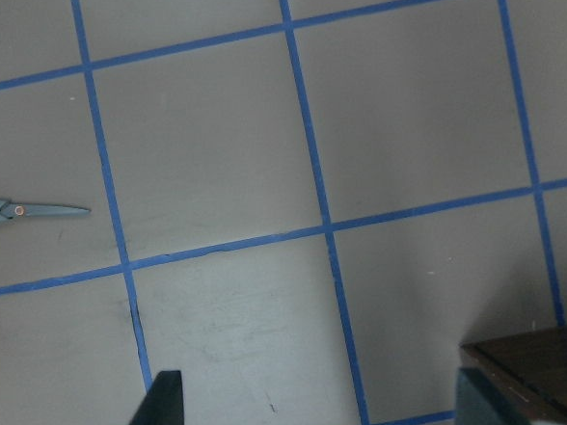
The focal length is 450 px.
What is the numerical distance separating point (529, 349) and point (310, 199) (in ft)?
0.918

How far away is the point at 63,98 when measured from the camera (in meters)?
0.528

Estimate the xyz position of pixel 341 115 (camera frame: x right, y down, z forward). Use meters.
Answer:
(0.067, -0.113, 0.516)

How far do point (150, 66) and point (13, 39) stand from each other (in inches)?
6.71

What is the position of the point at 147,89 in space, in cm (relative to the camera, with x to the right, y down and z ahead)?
(-16.0, -14.5, 52.4)

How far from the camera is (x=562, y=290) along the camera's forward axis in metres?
0.508

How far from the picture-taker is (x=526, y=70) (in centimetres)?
50.9

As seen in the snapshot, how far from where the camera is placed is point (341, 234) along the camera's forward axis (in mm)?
517

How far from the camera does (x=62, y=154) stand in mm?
528

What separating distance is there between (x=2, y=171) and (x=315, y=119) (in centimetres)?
37.7

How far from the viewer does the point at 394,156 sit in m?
0.515

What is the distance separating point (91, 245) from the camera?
526 mm

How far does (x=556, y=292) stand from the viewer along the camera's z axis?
0.508m

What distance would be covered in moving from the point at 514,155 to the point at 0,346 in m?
0.644

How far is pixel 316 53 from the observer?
0.517 meters

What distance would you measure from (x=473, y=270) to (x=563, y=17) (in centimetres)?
30.6

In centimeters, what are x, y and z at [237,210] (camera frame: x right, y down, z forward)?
(-5.3, -0.2, 52.1)

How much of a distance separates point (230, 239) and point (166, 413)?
405 mm
